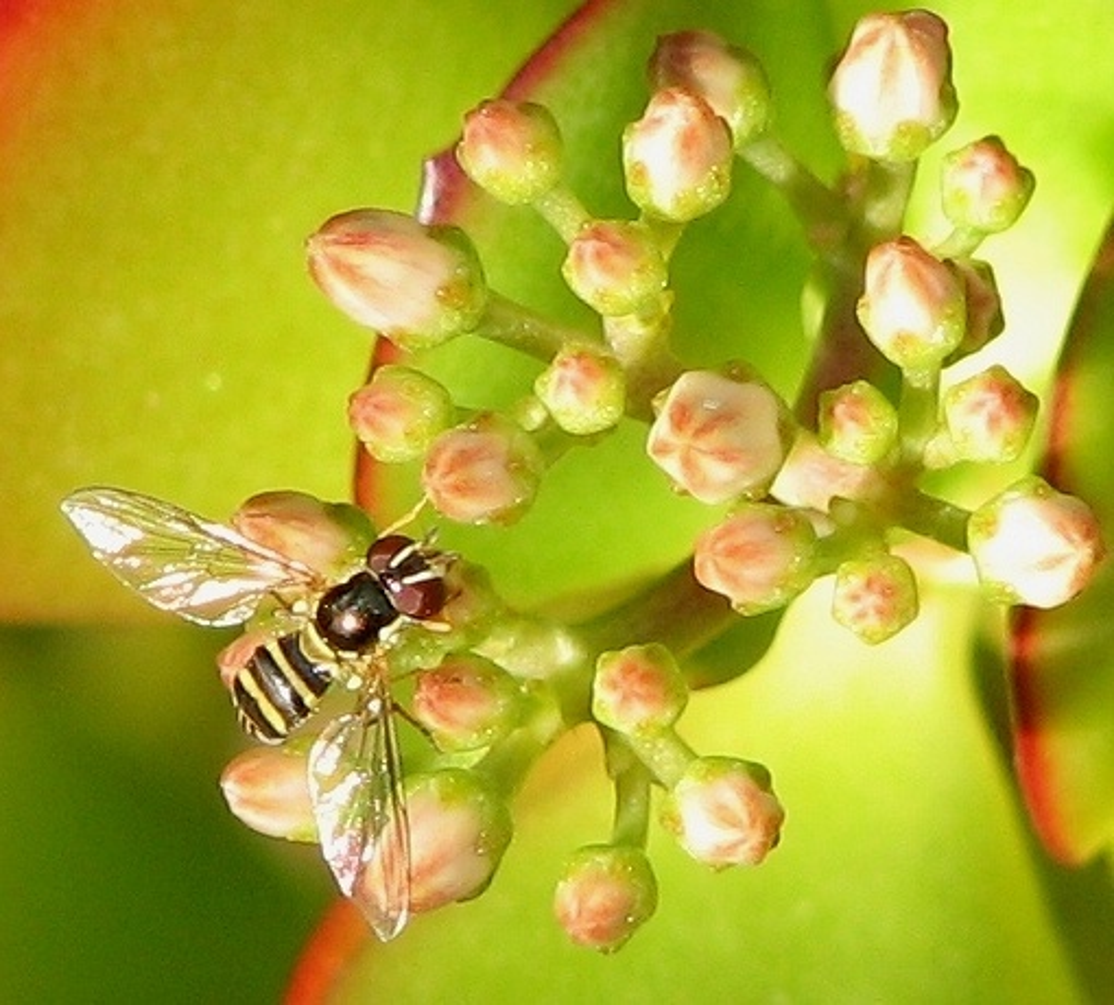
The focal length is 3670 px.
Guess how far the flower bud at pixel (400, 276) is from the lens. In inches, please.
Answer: 3.1 in
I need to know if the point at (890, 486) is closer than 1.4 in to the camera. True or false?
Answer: false
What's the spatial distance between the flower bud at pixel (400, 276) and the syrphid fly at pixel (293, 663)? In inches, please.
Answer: 0.4 in
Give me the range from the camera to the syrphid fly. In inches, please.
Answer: 3.3 in
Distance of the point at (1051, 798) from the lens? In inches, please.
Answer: 3.2 in
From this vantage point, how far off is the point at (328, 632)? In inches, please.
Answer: 3.2 in
